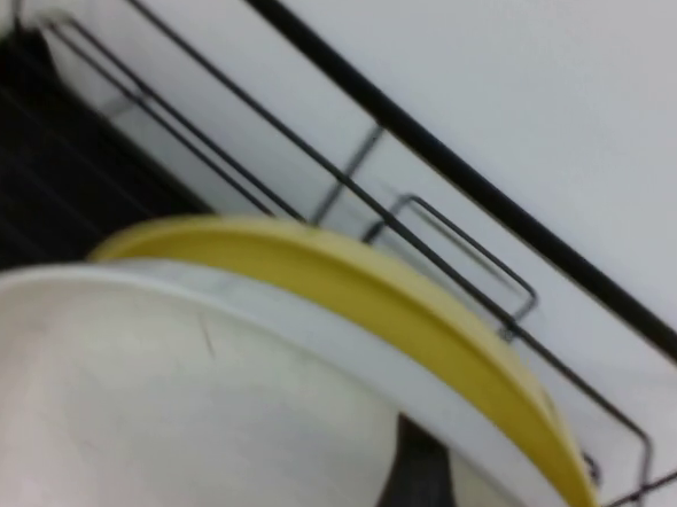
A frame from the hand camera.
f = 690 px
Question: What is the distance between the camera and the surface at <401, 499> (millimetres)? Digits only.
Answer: 87

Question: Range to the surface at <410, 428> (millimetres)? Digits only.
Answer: 106

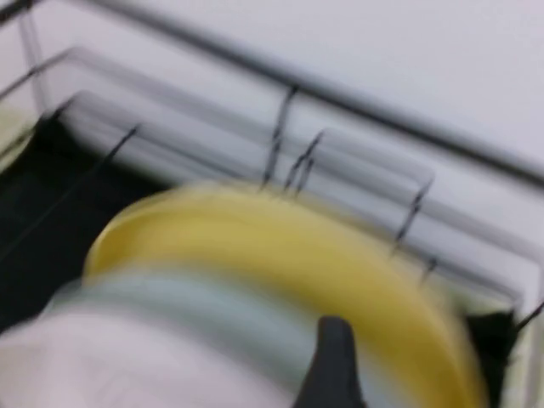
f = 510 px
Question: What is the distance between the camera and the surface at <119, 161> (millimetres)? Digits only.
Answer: 401

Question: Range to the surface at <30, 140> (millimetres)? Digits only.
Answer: 400

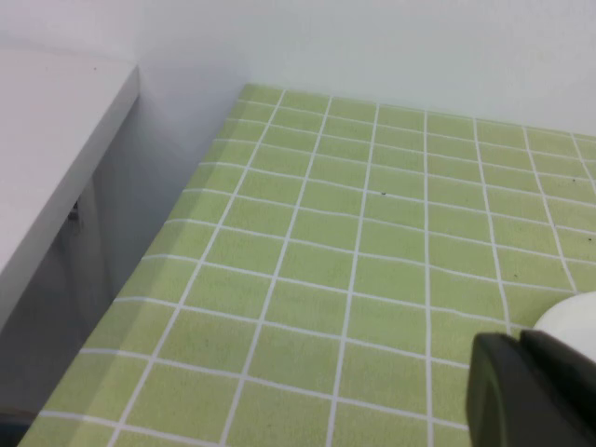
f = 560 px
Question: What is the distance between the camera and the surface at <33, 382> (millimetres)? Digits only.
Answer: 845

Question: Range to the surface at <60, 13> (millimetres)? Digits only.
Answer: 552

